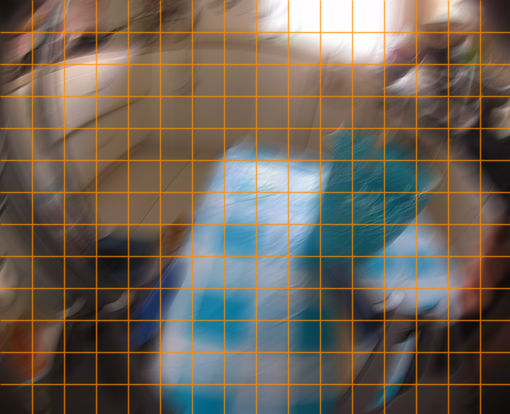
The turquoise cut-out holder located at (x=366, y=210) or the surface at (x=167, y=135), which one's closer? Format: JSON {"result": "turquoise cut-out holder located at (x=366, y=210)"}
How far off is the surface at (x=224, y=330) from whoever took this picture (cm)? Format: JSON {"result_cm": 16.9}
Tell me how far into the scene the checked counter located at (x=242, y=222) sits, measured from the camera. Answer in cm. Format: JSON {"result_cm": 28.4}
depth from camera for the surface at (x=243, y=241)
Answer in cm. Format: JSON {"result_cm": 26.1}
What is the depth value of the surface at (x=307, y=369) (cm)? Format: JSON {"result_cm": 14.2}
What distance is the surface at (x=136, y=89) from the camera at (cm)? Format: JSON {"result_cm": 93.5}
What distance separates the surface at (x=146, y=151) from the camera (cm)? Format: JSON {"result_cm": 122.7}
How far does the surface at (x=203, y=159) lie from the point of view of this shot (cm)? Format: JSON {"result_cm": 122.1}
